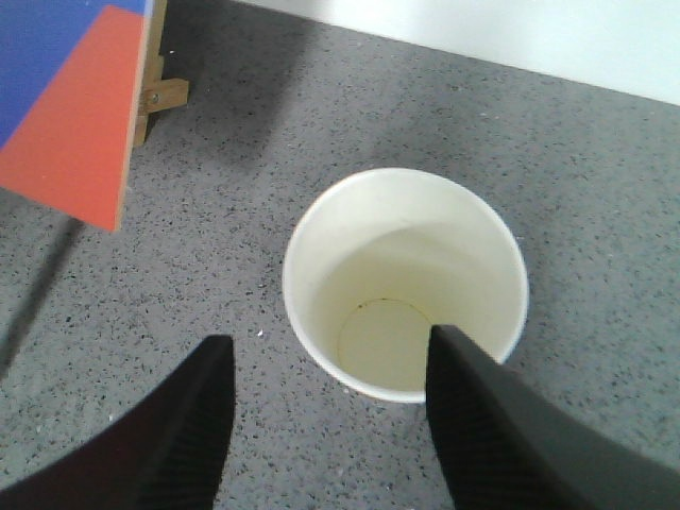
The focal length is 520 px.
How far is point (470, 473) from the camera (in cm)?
9.3
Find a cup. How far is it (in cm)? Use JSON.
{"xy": [397, 252], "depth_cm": 26.8}
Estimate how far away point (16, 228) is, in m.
0.36
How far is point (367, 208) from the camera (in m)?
0.24
